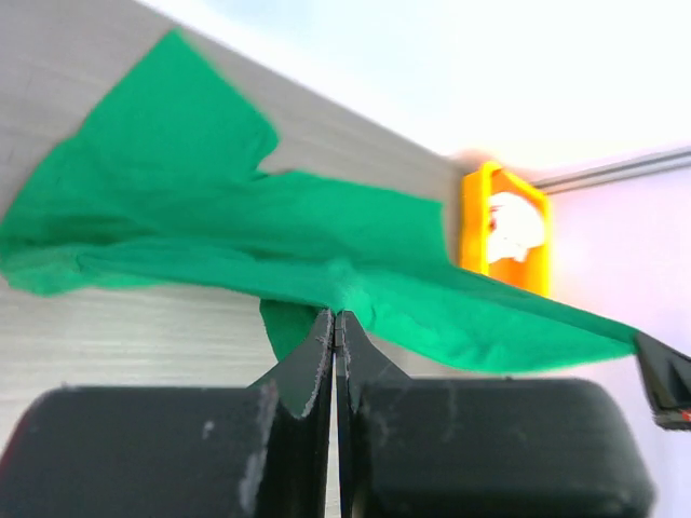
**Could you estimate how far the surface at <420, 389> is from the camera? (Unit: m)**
0.034

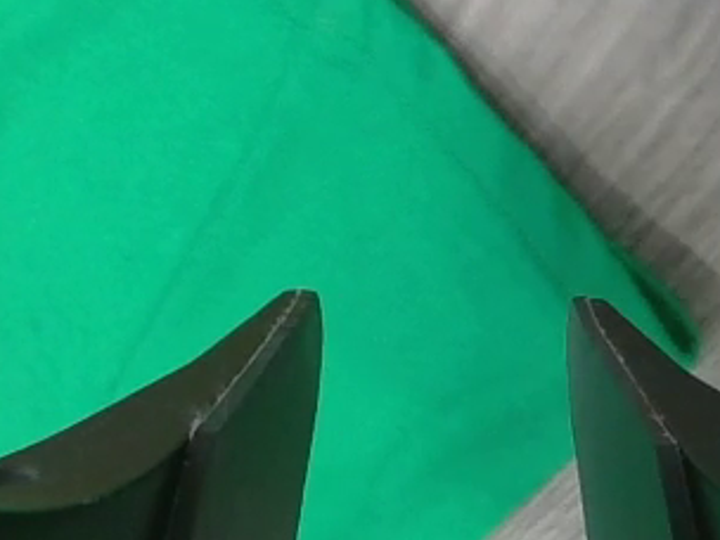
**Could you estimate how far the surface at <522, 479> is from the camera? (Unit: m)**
0.217

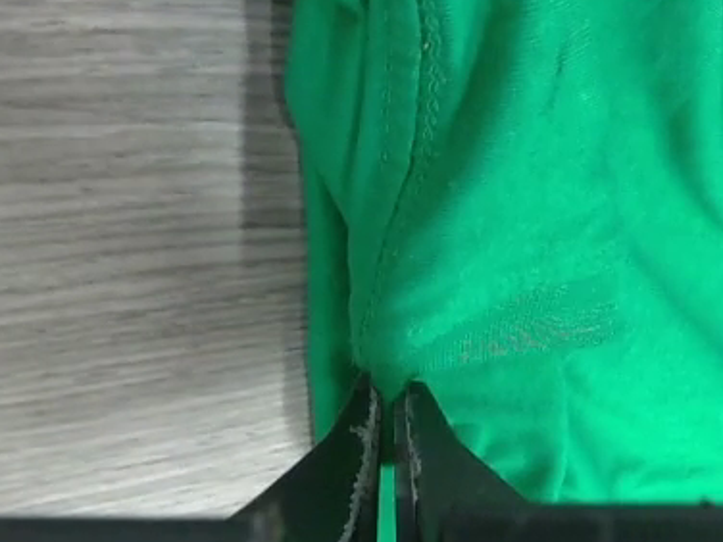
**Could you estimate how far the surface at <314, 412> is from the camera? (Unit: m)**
0.163

